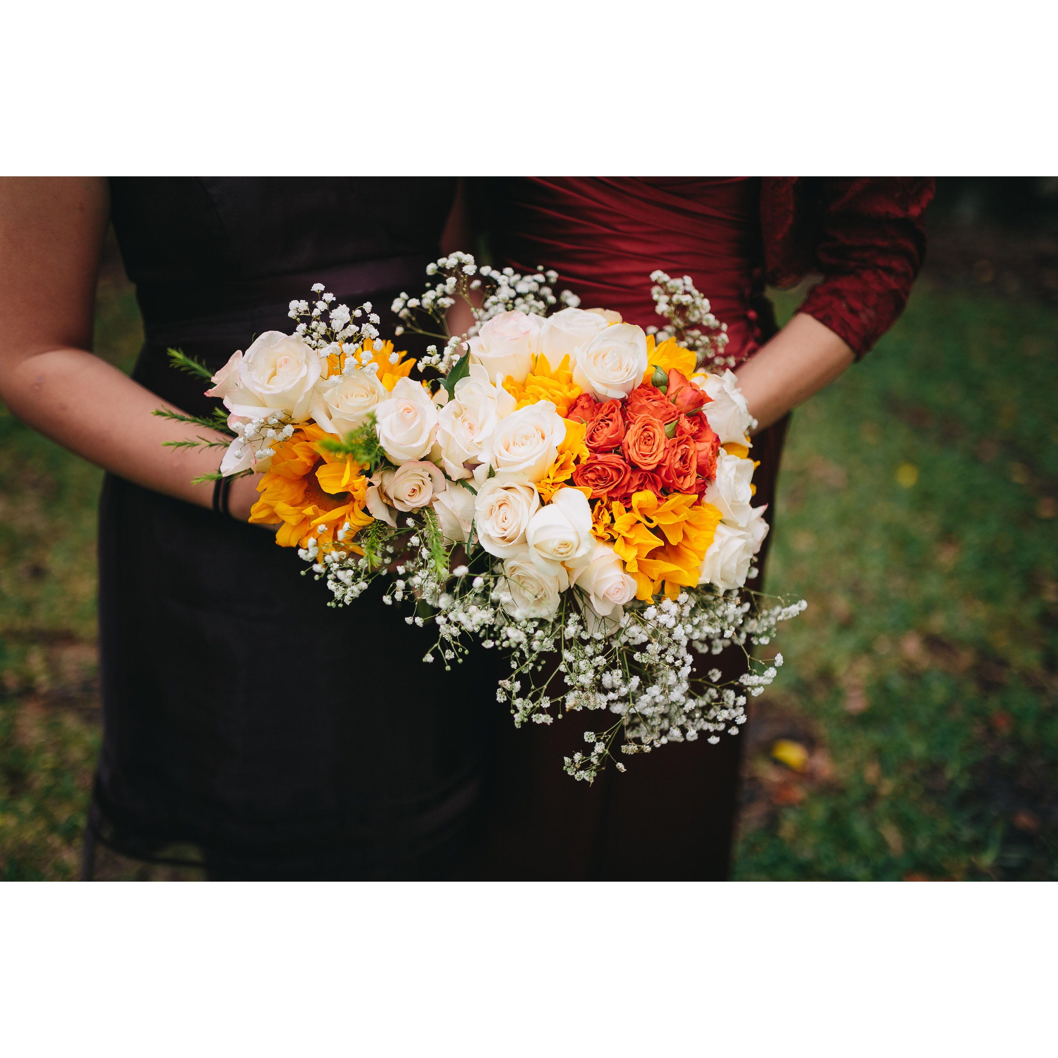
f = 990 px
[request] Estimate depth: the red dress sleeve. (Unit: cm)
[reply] 88.8
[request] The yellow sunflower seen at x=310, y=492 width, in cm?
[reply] 8.9
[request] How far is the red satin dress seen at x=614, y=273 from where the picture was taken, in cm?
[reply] 91.3
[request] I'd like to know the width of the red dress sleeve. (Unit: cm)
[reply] 15.4
